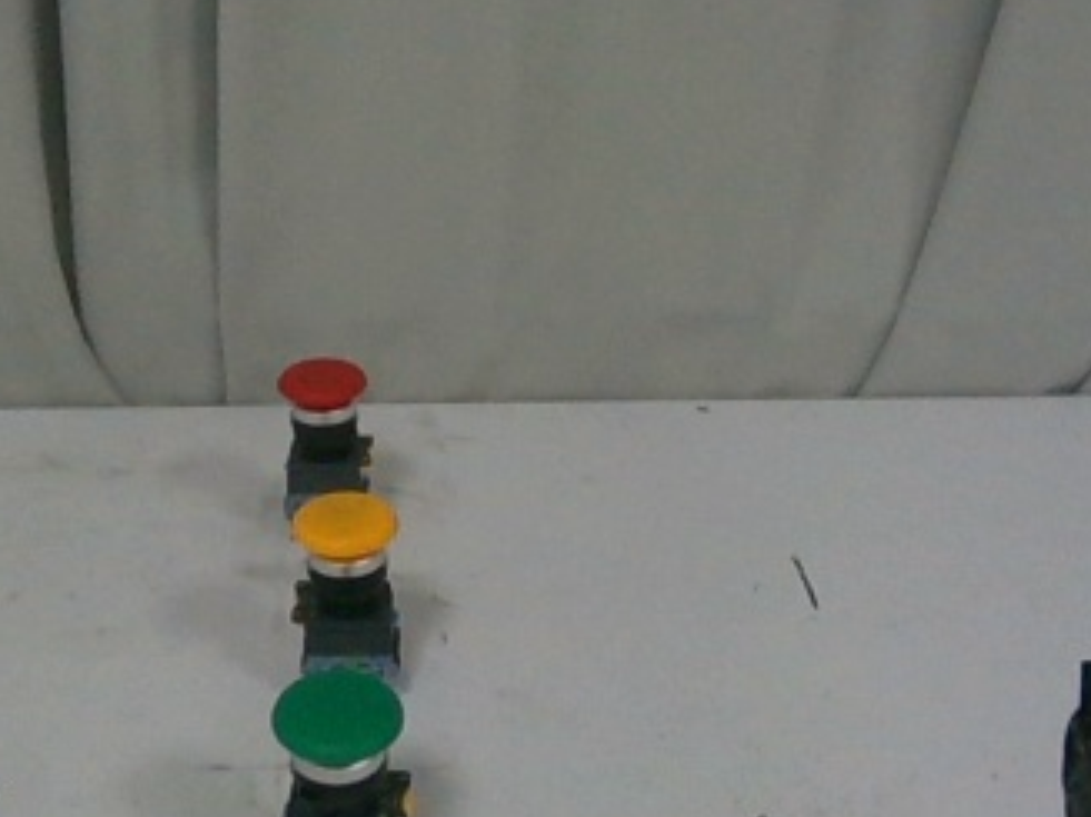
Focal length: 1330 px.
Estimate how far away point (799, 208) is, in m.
0.631
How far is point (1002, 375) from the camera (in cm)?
69.4
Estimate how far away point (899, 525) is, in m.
0.606
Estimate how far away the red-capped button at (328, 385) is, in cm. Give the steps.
Real span ≈ 3.7 cm
Opposite edges: (278, 385), (365, 385)
Span in the image = 365 − 278 = 87 px
Distance from the camera = focal length × real span ÷ span in the image = 1330 × 3.7 ÷ 87 = 56.6 cm
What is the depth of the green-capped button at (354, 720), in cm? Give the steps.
Real span ≈ 3.7 cm
Opposite edges: (275, 720), (402, 720)
Span in the image = 402 − 275 = 127 px
Distance from the camera = focal length × real span ÷ span in the image = 1330 × 3.7 ÷ 127 = 38.7 cm
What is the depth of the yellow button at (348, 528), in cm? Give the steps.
Real span ≈ 3.5 cm
Opposite edges: (295, 528), (395, 528)
Span in the image = 395 − 295 = 100 px
Distance from the camera = focal length × real span ÷ span in the image = 1330 × 3.5 ÷ 100 = 46.5 cm
